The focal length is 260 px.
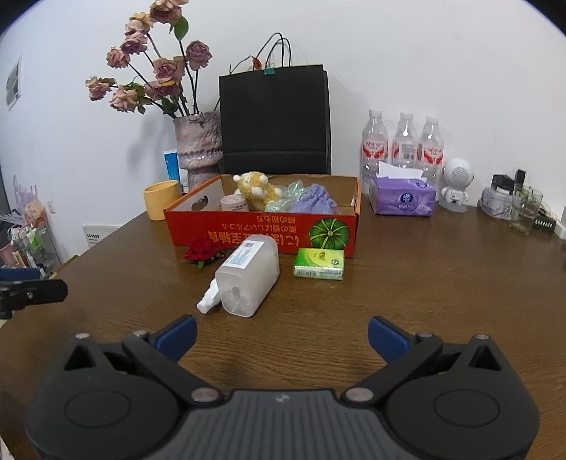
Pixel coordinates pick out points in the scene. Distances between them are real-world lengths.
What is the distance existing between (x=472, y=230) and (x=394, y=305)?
33.9cm

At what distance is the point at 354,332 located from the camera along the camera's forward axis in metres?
0.265

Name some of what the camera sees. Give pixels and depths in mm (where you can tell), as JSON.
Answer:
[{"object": "purple tissue pack", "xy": [403, 202], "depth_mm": 505}, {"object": "orange cardboard box", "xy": [262, 232]}, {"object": "green packet", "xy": [319, 268], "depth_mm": 342}, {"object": "purple pouch", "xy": [315, 202], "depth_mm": 487}, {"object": "white figurine", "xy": [456, 184], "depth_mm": 528}]

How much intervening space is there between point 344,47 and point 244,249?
0.582m

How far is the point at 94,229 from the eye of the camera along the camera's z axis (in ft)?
3.543

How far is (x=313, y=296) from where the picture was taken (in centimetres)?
32.2

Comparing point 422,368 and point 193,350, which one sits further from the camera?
point 193,350

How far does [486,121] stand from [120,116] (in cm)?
118.6

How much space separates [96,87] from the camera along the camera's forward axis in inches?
18.03

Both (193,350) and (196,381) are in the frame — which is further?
(193,350)

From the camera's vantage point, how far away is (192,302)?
323 mm

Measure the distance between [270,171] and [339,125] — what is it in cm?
22.3

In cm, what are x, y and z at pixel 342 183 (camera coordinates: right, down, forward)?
(13.1, -15.8, 54.8)

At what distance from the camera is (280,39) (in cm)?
51.6

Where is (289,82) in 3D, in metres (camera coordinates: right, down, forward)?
(0.016, -0.376, 0.481)

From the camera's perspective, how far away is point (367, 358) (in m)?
0.232

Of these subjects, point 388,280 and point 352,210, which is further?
point 352,210

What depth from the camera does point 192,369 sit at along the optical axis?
0.231 meters
